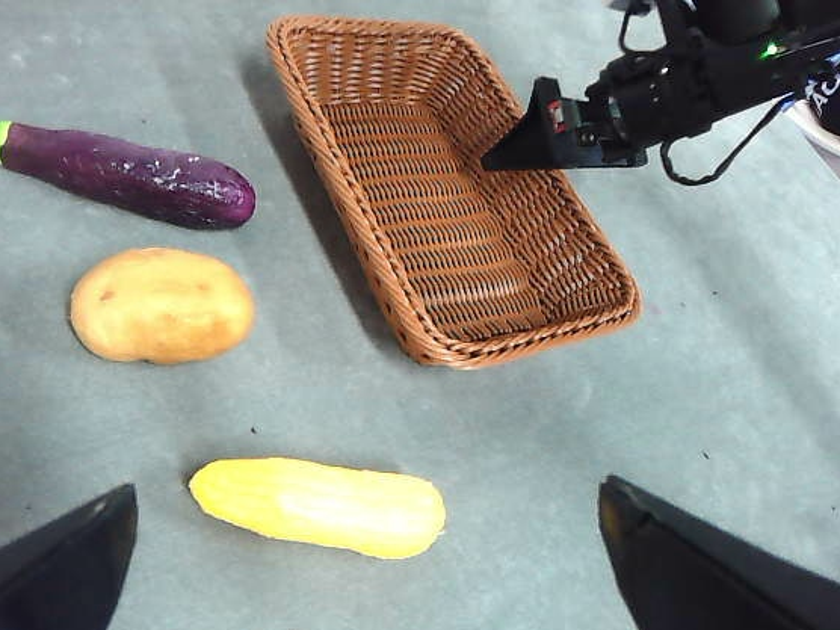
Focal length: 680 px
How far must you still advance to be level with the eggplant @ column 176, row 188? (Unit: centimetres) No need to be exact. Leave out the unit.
31
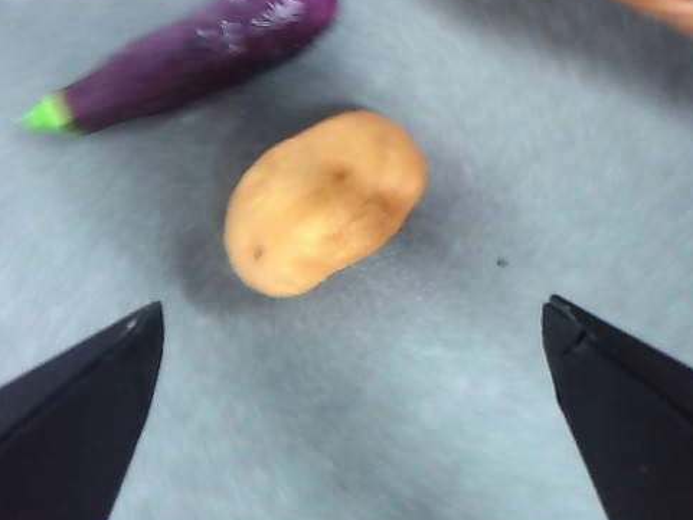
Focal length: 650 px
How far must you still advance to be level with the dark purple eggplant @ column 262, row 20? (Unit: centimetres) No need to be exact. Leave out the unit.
20
